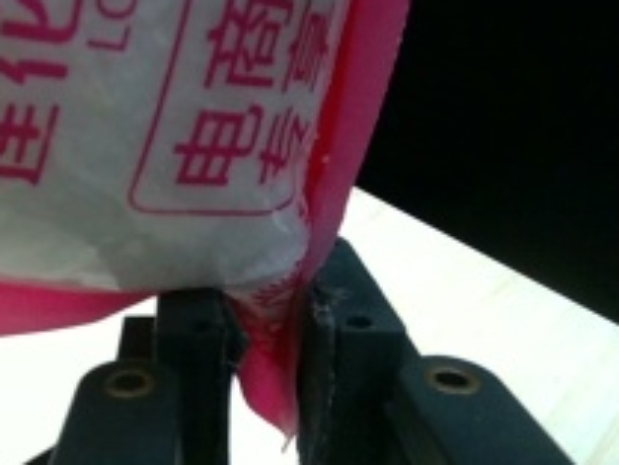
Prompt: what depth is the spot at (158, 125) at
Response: 7.0 centimeters

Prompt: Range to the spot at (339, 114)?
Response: 8.4 centimeters

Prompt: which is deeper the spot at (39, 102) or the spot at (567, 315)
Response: the spot at (567, 315)

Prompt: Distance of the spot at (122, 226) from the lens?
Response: 7.5 centimeters

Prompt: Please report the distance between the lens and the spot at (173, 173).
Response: 7.4 centimeters

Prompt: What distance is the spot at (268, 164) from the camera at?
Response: 7.9 centimeters

